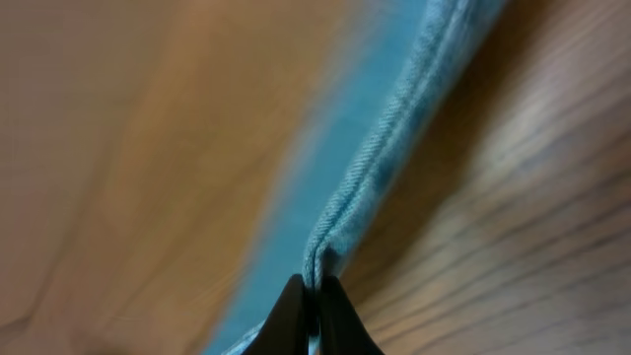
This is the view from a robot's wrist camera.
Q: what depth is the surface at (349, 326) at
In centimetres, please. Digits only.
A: 6.2
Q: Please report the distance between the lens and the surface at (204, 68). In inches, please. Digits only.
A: 10.5
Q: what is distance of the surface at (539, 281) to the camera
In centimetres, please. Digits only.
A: 14.6
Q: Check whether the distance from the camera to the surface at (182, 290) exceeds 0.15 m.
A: yes
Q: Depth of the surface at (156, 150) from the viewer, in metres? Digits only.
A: 0.329
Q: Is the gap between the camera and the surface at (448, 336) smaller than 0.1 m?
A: no
